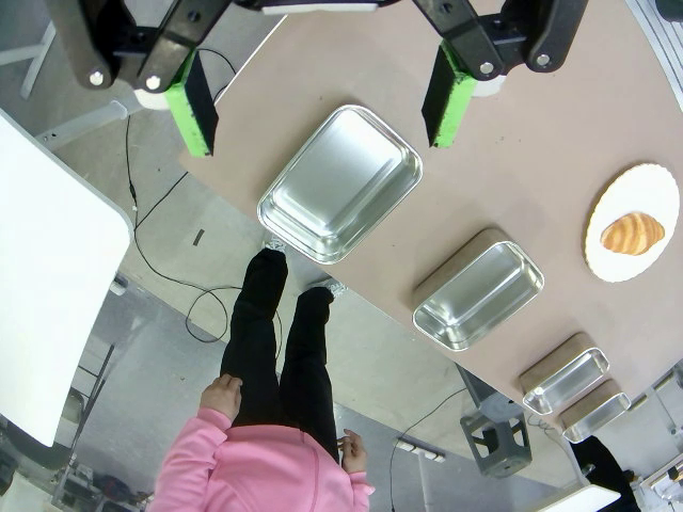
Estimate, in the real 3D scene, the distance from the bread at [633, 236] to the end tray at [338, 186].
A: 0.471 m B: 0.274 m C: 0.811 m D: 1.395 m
A
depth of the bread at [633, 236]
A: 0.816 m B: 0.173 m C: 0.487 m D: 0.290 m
C
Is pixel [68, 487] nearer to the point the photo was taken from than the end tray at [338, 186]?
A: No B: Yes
A
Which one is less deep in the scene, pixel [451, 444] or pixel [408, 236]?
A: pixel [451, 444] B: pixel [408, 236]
B
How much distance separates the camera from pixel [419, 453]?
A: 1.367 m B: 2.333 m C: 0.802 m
B
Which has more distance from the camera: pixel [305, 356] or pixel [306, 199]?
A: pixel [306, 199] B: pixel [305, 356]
B
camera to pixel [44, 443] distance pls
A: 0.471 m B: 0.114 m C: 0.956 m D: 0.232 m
C
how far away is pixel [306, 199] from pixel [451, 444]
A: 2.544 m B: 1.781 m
A
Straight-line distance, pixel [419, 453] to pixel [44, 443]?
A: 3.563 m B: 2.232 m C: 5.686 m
B
